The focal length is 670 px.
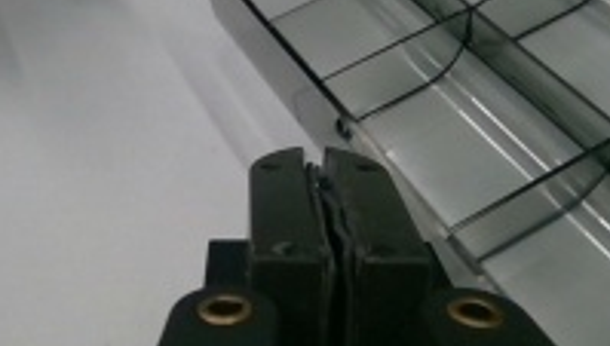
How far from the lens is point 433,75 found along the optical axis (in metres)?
0.218

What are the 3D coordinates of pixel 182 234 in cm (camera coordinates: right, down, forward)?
(-3.7, 1.8, 19.8)

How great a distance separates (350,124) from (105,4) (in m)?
0.153

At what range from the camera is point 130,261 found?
19.4cm

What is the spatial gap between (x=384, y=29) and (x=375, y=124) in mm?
44

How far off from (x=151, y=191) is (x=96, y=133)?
35 mm

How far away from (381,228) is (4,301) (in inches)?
6.02

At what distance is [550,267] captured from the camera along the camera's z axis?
17.7 cm

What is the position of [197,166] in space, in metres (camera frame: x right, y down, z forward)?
(-0.035, -0.002, 0.211)

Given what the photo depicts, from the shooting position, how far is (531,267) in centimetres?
17.8

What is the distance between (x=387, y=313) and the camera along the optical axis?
0.072 meters

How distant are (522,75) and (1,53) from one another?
194 millimetres

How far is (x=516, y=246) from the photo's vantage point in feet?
0.596

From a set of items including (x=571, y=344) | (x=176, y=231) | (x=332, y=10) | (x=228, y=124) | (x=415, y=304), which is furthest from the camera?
(x=332, y=10)

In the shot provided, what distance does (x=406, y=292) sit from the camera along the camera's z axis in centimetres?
7.1

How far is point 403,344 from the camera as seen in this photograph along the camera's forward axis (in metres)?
0.072

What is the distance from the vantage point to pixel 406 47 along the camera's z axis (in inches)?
8.84

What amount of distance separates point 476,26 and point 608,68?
44 millimetres

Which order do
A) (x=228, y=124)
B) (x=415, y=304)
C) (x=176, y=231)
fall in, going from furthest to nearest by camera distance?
(x=228, y=124), (x=176, y=231), (x=415, y=304)

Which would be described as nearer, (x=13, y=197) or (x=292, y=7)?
(x=13, y=197)

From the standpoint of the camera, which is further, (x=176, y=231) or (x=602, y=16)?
(x=602, y=16)

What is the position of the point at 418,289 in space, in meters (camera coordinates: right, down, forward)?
(0.012, 0.012, 0.072)

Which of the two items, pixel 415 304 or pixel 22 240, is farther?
pixel 22 240
